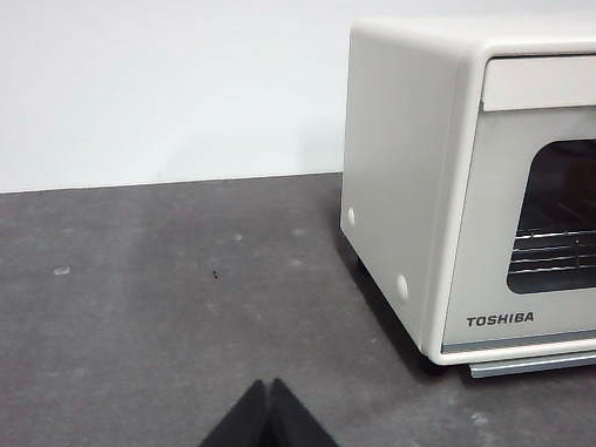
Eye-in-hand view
**Question:** What is the fingertip distance to the oven seen at [400, 160] (inches)?
**Answer:** Measured from the fingertips, the oven seen at [400, 160] is 9.6 inches away.

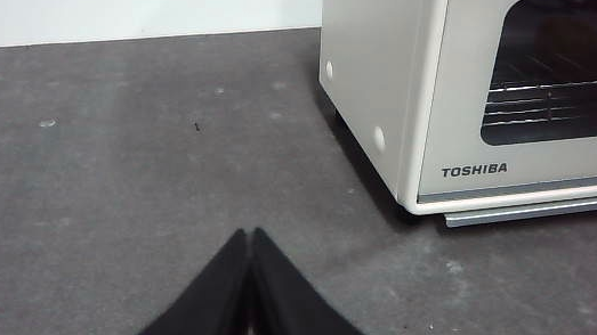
**Question:** What is the fingertip distance to the oven seen at [413, 38] (inches)?
**Answer:** Measured from the fingertips, the oven seen at [413, 38] is 7.8 inches away.

